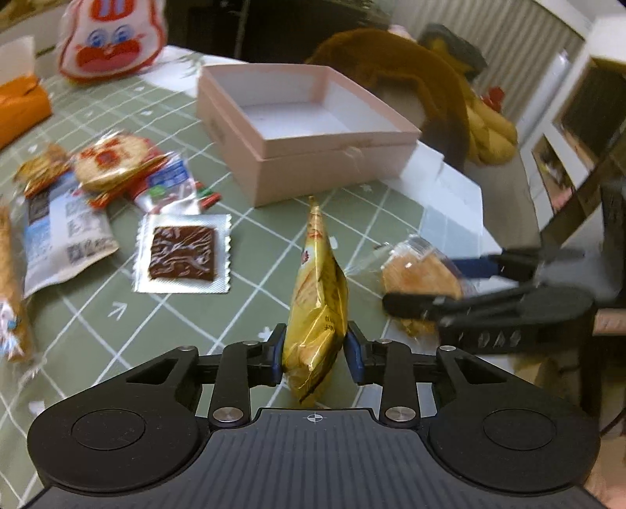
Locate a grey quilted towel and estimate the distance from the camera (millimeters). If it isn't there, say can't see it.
can't see it
